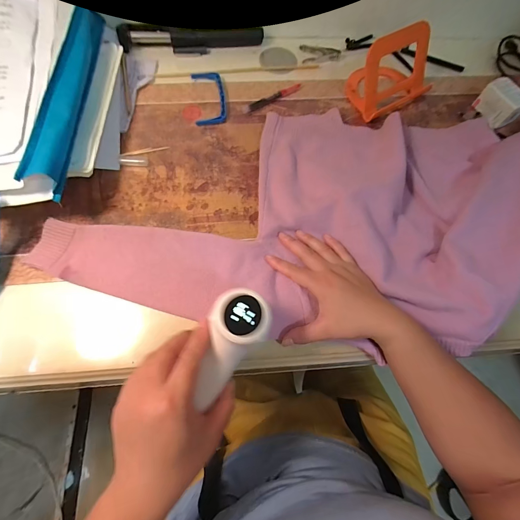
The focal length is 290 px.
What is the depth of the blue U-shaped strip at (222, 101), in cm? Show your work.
Edge pixels: (206, 72), (212, 125)
Physical size across the view ~ 8.7 cm
Size in the image = sqrt((212 - 206)**2 + (125 - 72)**2) = 53 px
Distance = focal length * physical size / size in the image = 290 * 8.7 / 53 = 47.6 cm
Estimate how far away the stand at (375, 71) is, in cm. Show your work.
Edge pixels: (427, 22), (364, 122)
Physical size across the view ~ 18.7 cm
Size in the image = sqrt((427 - 364)**2 + (122 - 22)**2) = 118 px
Distance = focal length * physical size / size in the image = 290 * 18.7 / 118 = 46.0 cm
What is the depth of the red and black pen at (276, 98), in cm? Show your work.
Edge pixels: (247, 110), (301, 86)
Physical size across the view ~ 9.8 cm
Size in the image = sqrt((301 - 247)**2 + (110 - 86)**2) = 59 px
Distance = focal length * physical size / size in the image = 290 * 9.8 / 59 = 48.2 cm
